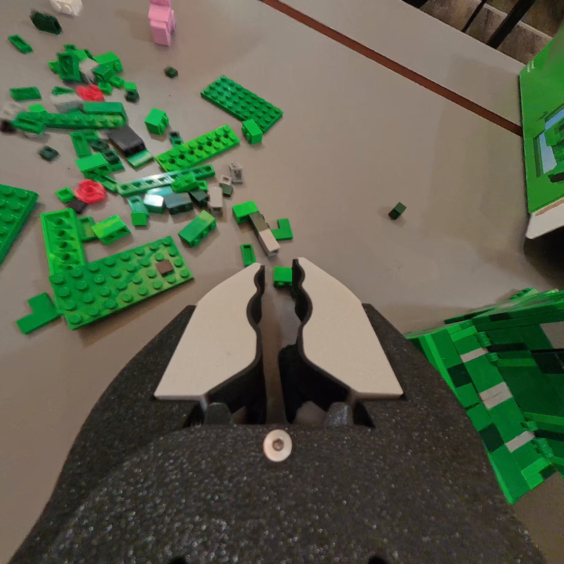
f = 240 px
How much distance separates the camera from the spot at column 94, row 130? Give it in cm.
It's 16.8 cm away.
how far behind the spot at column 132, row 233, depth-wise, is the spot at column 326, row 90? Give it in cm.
The gap is 8.7 cm.
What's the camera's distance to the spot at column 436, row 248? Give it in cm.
Looks like 19.2 cm.
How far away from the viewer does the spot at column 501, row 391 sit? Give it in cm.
Its depth is about 10.6 cm.
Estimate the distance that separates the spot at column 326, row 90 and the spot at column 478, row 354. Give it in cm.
26.3 cm or so.
